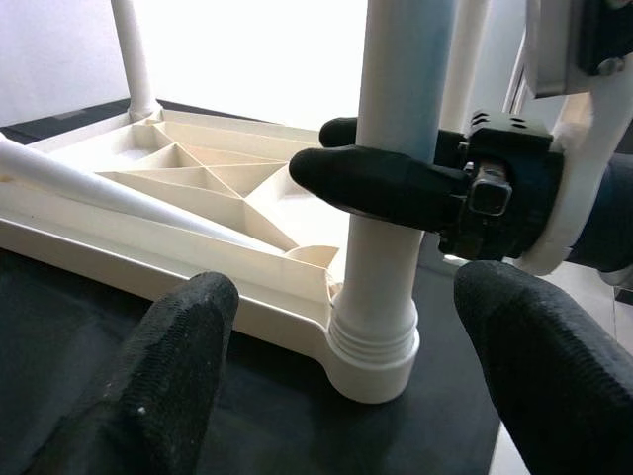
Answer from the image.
Distance of the spot at pixel (x=501, y=190) relative to the spot at pixel (x=200, y=194)? I need it in centimetres. 29.9 cm.
what depth is the spot at pixel (x=568, y=90) at
I need it in centimetres. 13.5 cm.
I need to know which of the spot at pixel (x=200, y=194) and the spot at pixel (x=501, y=190) is farther from the camera. The spot at pixel (x=200, y=194).
Determine the distance from the spot at pixel (x=28, y=130) to the spot at pixel (x=568, y=90). I need it in centimetres. 79.3 cm.
Say how much deeper the spot at pixel (x=329, y=423) sits than the spot at pixel (x=576, y=24). I need it in centimetres. 12.3 cm.
Let me know the depth of the spot at pixel (x=550, y=210). I need it in centimetres. 15.3 cm.
